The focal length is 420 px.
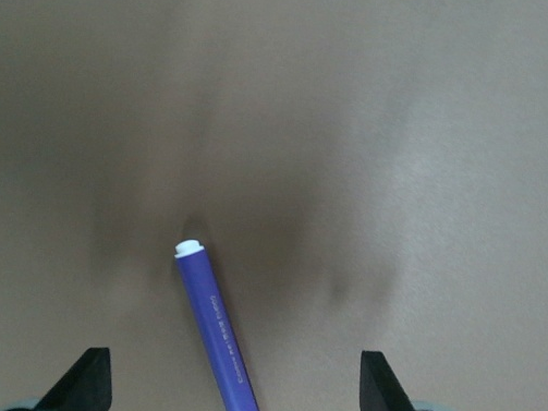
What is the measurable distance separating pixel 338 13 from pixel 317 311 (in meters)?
0.142

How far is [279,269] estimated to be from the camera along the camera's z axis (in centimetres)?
20.9

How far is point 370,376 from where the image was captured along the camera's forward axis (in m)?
0.134

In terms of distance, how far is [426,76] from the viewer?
0.194m

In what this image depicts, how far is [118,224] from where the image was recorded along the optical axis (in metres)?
0.217

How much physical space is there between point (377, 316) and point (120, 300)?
131 mm

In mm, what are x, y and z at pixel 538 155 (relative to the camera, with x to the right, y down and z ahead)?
(119, -23, 191)

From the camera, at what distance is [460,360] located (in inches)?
7.95

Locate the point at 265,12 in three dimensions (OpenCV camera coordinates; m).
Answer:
(-0.004, -0.093, 0.201)

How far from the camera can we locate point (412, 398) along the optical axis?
206 millimetres

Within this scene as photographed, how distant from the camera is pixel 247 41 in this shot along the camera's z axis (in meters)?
0.202

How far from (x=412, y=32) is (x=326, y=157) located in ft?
0.227

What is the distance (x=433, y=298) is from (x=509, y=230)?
46 mm

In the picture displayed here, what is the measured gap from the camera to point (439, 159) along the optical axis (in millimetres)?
196

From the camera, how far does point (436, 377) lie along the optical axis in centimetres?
20.4

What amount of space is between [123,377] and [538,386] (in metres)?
0.205

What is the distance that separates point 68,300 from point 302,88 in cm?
16.5

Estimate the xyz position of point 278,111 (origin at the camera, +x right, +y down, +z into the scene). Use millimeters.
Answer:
(2, -45, 203)
